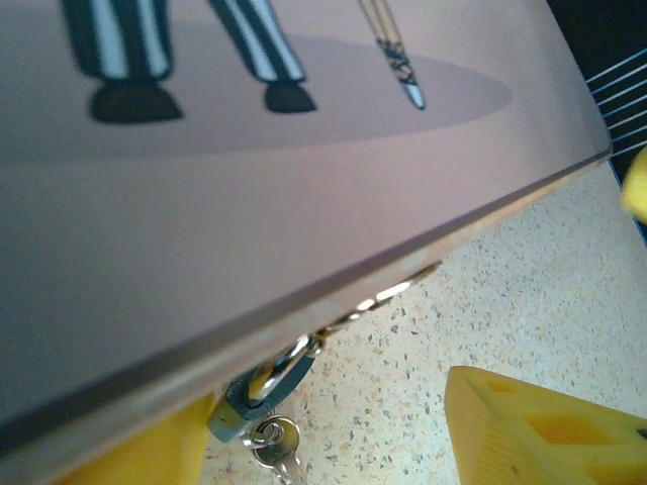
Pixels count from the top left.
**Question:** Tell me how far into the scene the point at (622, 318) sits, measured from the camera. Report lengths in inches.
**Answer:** Estimated at 13.4in.

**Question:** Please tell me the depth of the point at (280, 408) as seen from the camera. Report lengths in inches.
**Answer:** Somewhere near 4.7in.

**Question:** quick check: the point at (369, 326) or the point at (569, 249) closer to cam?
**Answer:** The point at (369, 326) sits closer.

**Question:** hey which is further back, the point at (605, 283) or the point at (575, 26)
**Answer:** It's the point at (575, 26).

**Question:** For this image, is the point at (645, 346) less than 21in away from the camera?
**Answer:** yes

